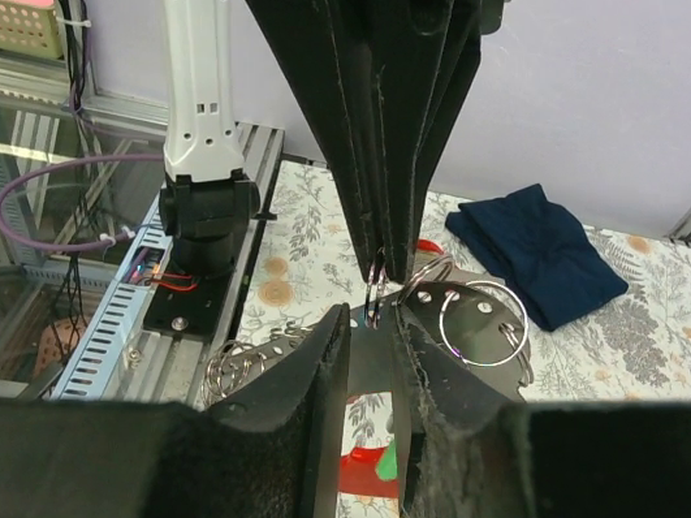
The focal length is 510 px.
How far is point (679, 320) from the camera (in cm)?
70.9
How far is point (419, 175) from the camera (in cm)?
15.7
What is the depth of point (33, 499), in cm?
3.1
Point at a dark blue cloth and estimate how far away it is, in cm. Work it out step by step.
Location: (526, 238)
Edges: (491, 200), (593, 310)
Apparent size = sqrt((593 - 491)**2 + (310 - 200)**2) = 150 px
Actual size ~ 20.8 cm
Distance from the camera = focal length * actual size / apparent size = 510 * 20.8 / 150 = 70.7 cm
